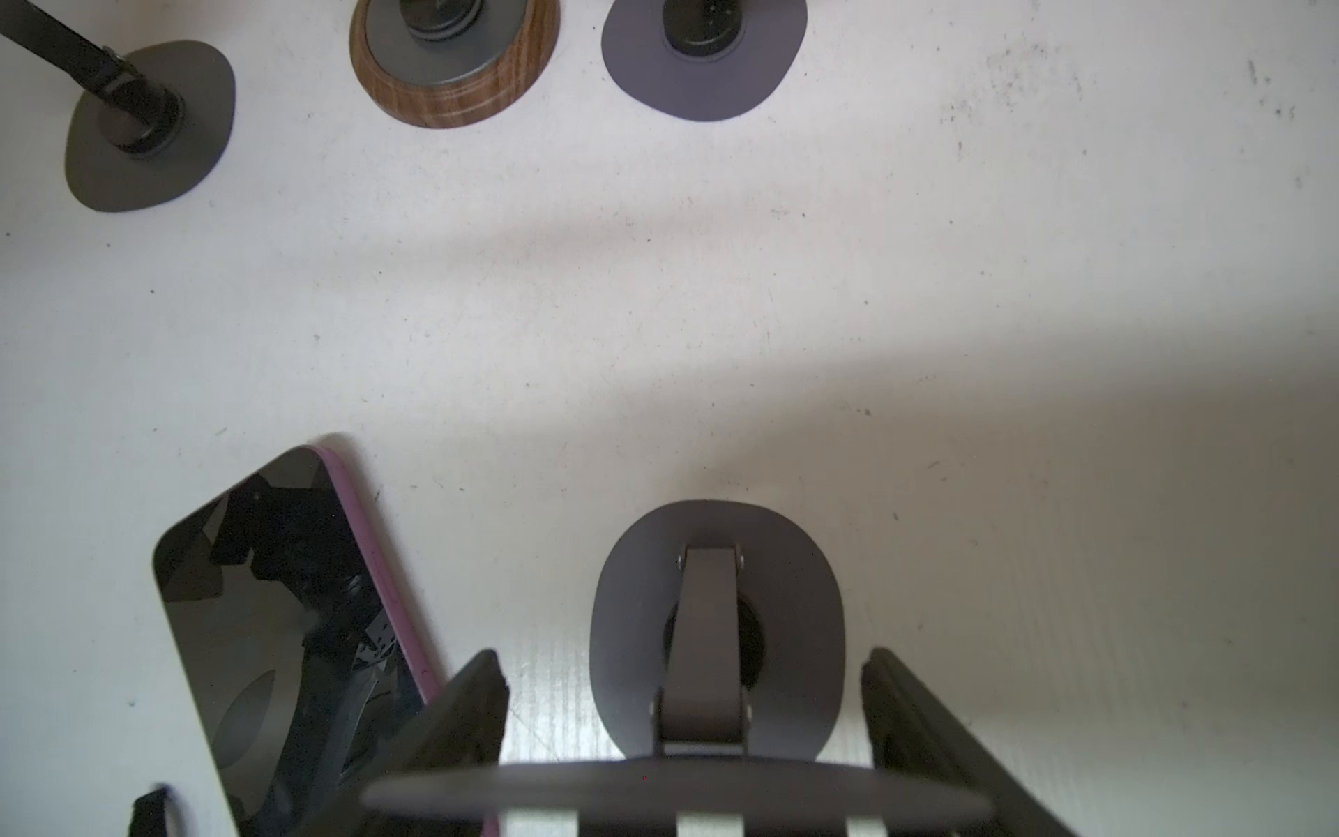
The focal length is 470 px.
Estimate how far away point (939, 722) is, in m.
0.074
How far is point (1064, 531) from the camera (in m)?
0.152
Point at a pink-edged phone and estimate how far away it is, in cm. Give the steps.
Location: (309, 672)
Endpoints: (190, 684), (399, 593)
Span in pixels = √((399 - 190)² + (684 - 593)²) = 228 px
True span ≈ 7.6 cm
Distance from the camera = focal length × true span / span in pixels = 470 × 7.6 / 228 = 15.7 cm
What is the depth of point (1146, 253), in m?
0.169
